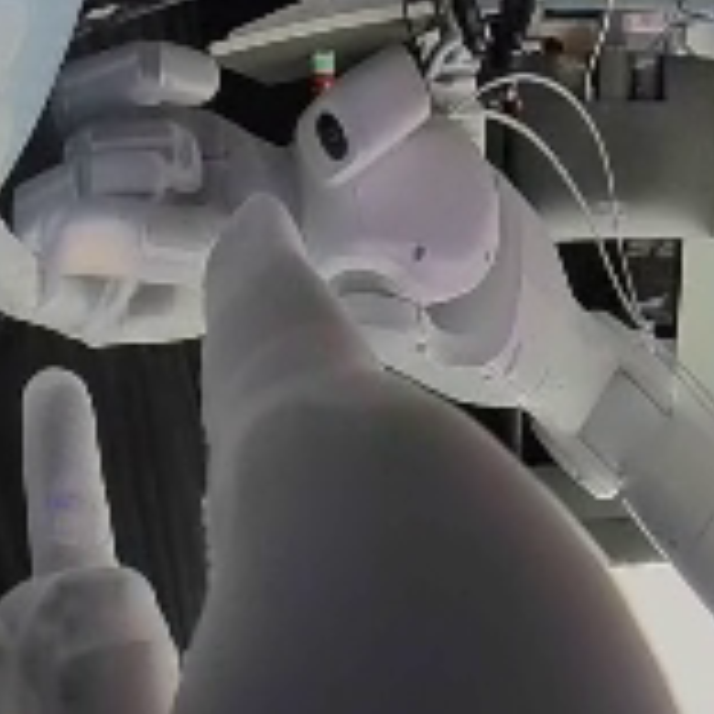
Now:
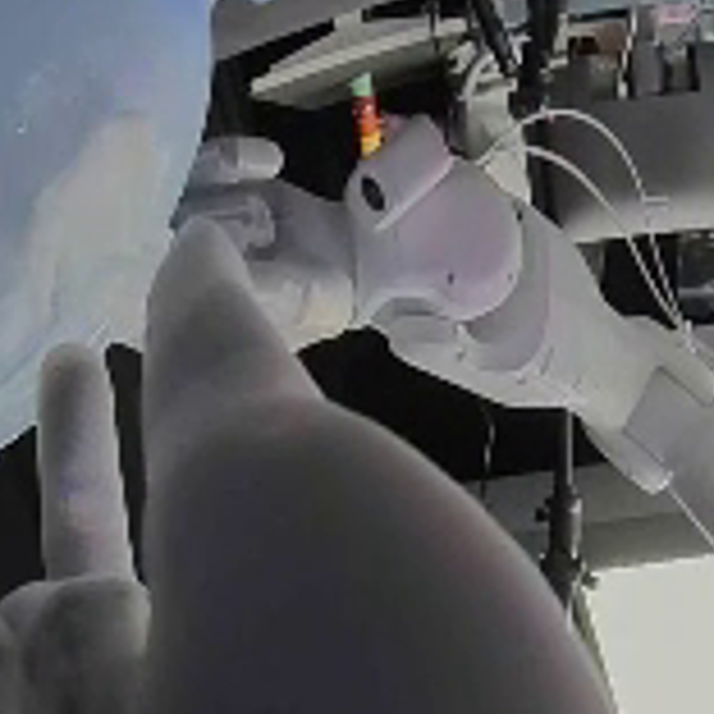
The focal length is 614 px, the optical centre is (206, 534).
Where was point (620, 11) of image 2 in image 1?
[591, 12]
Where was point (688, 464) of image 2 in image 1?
[642, 473]
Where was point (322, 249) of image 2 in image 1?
[261, 197]
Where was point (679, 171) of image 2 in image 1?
[639, 179]
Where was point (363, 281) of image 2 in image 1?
[307, 238]
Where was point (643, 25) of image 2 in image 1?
[614, 28]
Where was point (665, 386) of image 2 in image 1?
[626, 390]
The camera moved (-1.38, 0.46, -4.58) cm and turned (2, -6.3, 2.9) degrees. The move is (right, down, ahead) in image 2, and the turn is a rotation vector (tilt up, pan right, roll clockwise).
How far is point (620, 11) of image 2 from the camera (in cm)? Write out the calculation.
Match in image 1: (591, 12)
Lens distortion: too large to triangulate
Depth by eye ≈ 83.7 cm
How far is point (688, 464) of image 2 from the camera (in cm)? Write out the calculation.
Match in image 1: (642, 473)
Lens distortion: too large to triangulate
Depth by eye ≈ 42.1 cm
